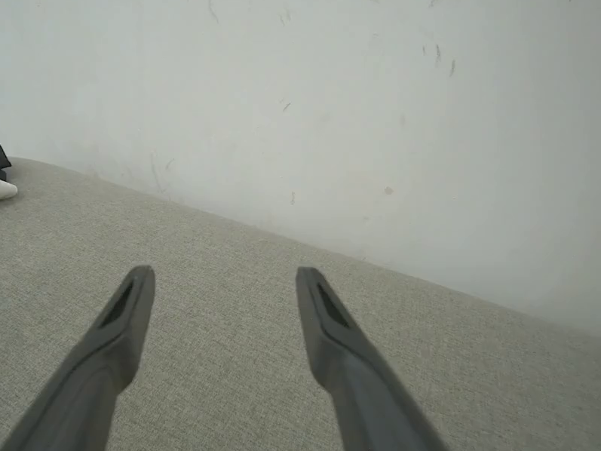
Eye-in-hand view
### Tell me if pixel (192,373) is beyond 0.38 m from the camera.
Nope.

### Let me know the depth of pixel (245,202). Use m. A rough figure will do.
0.59 m or so.

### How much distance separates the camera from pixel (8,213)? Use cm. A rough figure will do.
Depth: 37 cm.

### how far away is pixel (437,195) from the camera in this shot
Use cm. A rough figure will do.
Roughly 49 cm.

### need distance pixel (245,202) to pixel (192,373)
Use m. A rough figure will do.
Roughly 0.37 m in a straight line.

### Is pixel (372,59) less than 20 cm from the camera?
Nope.

